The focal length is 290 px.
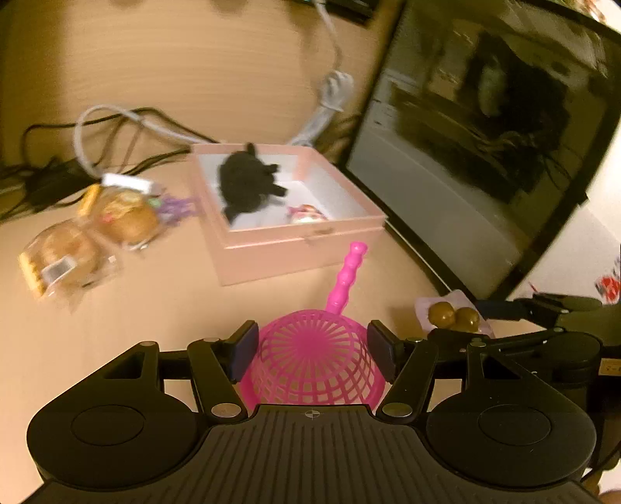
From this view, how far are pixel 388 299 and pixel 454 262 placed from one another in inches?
4.09

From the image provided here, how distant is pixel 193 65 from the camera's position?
0.336 m

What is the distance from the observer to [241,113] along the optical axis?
43.1 centimetres

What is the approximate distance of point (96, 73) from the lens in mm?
264

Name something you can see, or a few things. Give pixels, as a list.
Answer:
- pink plastic strainer (316, 361)

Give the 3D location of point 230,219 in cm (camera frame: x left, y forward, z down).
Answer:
(9.9, 33.9, -4.3)

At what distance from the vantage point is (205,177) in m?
0.295

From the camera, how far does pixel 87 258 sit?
0.692 feet

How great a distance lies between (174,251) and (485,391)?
1.005ft

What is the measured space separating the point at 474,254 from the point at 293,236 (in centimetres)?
22.4

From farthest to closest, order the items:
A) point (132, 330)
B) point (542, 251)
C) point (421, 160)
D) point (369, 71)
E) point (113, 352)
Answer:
1. point (369, 71)
2. point (421, 160)
3. point (542, 251)
4. point (132, 330)
5. point (113, 352)

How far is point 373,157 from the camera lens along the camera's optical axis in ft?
1.461

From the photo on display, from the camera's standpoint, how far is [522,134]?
0.813ft

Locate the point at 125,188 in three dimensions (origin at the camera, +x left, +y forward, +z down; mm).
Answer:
(235, 304, -84)

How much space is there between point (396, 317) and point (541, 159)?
0.249 meters

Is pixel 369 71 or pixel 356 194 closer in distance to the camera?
pixel 356 194

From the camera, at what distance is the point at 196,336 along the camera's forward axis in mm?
229

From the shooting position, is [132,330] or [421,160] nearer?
[132,330]
